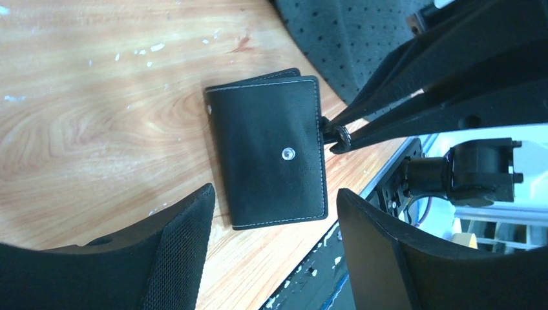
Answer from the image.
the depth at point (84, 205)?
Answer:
That's 145 mm.
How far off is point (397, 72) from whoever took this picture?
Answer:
Around 165 mm.
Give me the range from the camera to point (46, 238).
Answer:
Depth: 133 mm.
